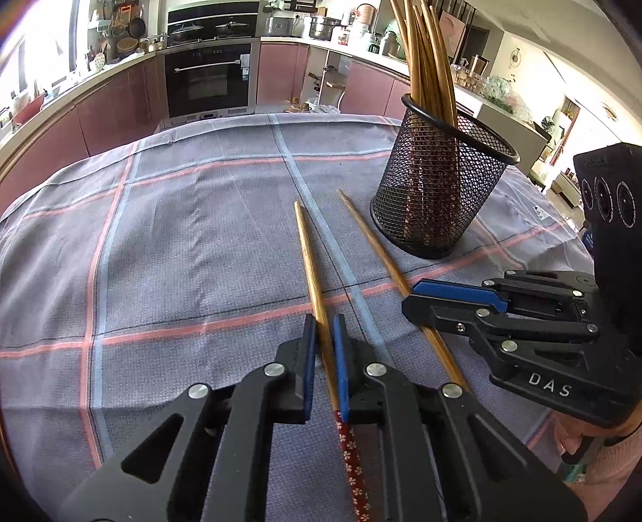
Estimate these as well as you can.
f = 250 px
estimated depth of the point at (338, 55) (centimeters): 113.4
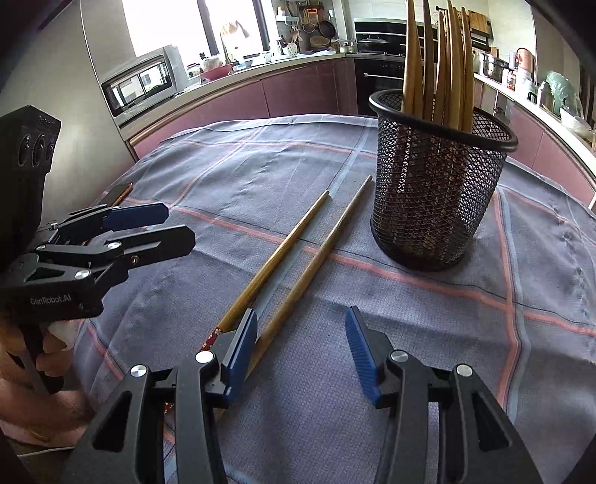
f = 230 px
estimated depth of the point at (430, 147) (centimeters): 8.1
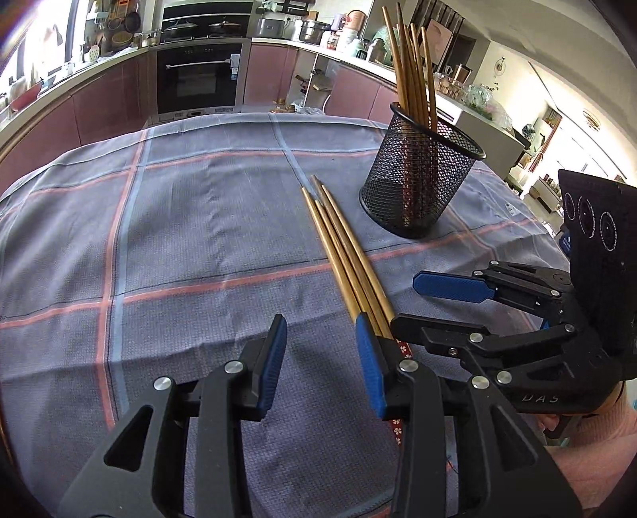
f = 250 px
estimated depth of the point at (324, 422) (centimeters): 10.5
